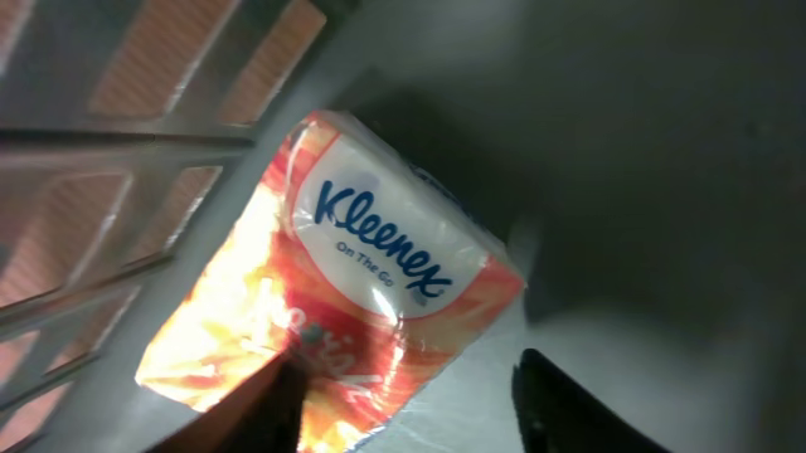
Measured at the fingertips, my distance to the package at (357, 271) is 3.3 centimeters.
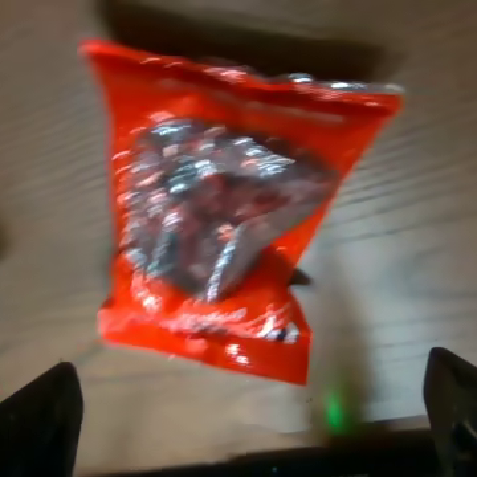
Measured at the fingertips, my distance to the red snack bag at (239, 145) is 9.1 centimeters.
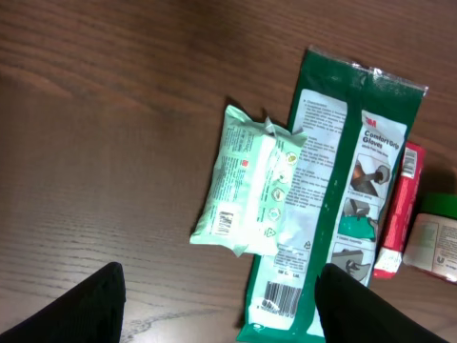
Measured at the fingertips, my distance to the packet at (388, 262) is 31.8 centimeters.
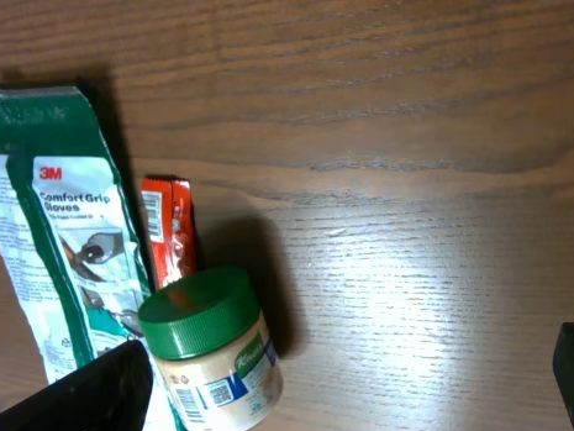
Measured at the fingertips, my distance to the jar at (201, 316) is 13.9 centimeters.
